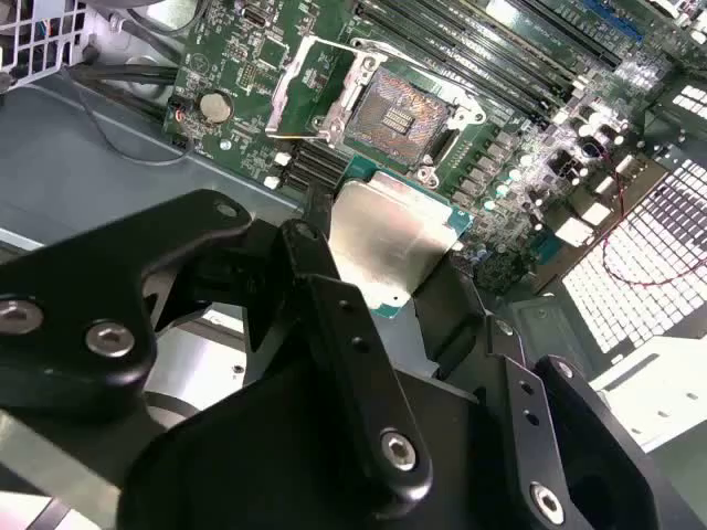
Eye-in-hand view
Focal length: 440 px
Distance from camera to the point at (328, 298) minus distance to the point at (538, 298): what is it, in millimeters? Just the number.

-239

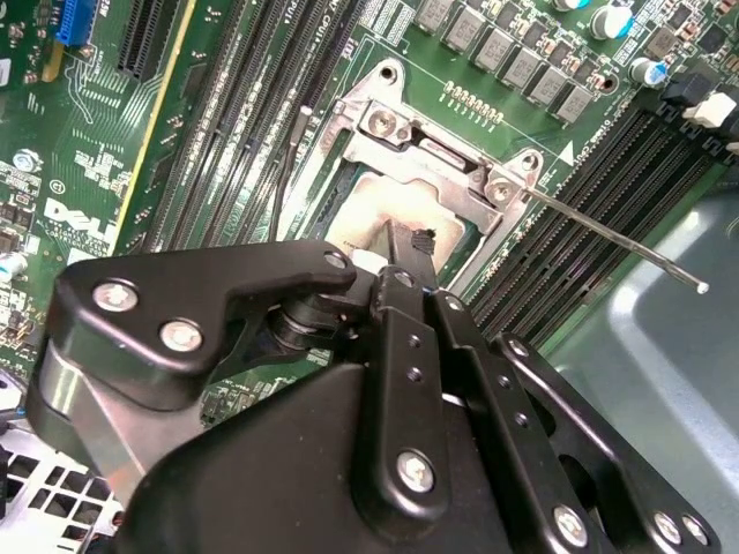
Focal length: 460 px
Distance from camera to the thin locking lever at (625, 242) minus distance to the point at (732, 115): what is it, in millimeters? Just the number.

-22

